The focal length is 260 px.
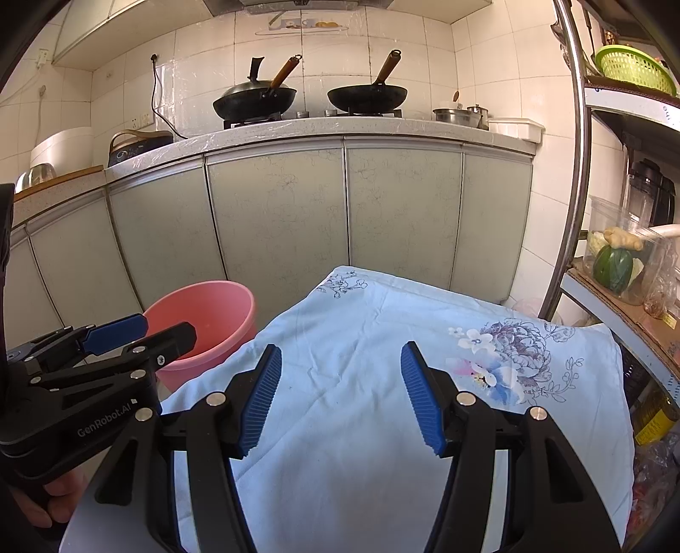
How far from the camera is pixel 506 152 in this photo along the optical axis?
0.73 meters

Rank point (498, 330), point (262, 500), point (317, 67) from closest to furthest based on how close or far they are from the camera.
point (262, 500) < point (498, 330) < point (317, 67)

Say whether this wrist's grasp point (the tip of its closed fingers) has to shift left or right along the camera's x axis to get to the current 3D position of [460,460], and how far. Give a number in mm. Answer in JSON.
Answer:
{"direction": "right", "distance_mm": 27}

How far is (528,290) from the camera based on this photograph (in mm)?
938

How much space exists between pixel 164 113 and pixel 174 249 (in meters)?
0.85

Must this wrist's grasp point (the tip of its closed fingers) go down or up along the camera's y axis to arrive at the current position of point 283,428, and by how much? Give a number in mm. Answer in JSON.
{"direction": "down", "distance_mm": 105}

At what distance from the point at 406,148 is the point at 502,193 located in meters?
0.44

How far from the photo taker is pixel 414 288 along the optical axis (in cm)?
40.3

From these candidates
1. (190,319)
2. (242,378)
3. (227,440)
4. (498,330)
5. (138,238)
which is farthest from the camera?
(138,238)

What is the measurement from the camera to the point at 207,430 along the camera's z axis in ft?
0.20

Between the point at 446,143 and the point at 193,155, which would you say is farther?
the point at 446,143

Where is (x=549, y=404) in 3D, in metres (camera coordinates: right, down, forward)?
(0.235, 0.140, 0.200)

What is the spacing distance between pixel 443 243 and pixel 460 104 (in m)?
0.78

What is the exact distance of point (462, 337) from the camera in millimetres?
316

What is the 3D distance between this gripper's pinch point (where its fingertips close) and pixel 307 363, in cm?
18.3

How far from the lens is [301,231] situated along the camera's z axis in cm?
76.0

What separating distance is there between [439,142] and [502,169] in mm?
298

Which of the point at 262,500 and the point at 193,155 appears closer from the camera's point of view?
the point at 262,500

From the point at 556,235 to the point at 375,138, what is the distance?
0.77m

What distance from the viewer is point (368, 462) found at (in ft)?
0.61

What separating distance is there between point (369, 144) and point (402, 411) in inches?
26.69

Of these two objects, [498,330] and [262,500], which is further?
[498,330]

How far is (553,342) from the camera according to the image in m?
0.27

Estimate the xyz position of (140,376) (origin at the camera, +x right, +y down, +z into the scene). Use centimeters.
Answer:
(-7.9, 3.8, 7.5)

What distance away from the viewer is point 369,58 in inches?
37.34

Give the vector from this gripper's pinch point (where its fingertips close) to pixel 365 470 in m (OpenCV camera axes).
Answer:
(0.020, 0.125, 0.051)

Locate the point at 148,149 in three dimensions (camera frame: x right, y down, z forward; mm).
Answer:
(-687, -467, 653)
